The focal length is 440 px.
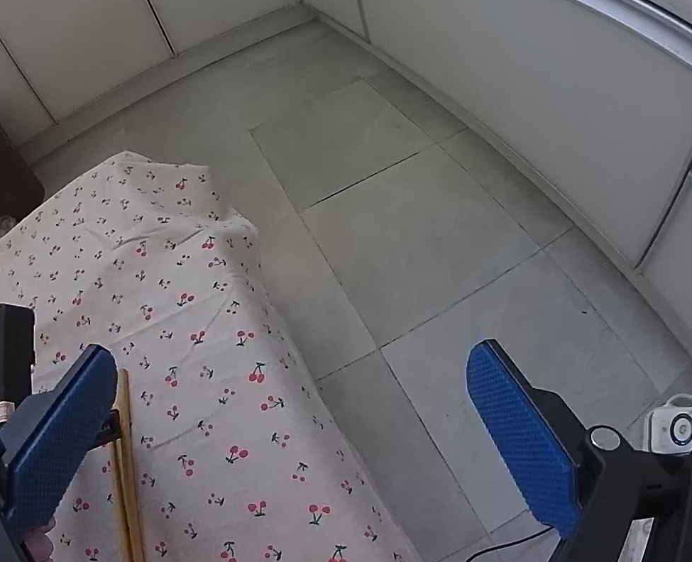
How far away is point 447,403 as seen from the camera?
0.549 meters

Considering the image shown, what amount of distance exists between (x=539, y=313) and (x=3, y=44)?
1319mm

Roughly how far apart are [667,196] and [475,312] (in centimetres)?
31.1

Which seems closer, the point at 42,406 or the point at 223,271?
the point at 42,406

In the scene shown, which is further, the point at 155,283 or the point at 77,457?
the point at 155,283

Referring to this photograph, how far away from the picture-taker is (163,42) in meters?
0.985

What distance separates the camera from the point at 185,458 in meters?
0.299

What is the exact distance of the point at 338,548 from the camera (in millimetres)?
250

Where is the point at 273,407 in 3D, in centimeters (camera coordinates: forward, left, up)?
(31.2, 5.1, -9.5)

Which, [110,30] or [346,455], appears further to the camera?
[110,30]

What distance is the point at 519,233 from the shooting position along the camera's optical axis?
0.659 meters

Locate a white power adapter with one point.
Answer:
[677,426]

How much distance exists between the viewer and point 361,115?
34.55 inches

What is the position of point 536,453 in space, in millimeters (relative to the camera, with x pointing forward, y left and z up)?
(81, -40, -37)

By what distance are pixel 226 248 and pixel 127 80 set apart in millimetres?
931

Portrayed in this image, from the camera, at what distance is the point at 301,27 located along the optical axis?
114.9 centimetres

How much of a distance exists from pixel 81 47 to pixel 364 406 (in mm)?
1091

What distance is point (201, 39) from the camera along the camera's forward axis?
1.036 meters
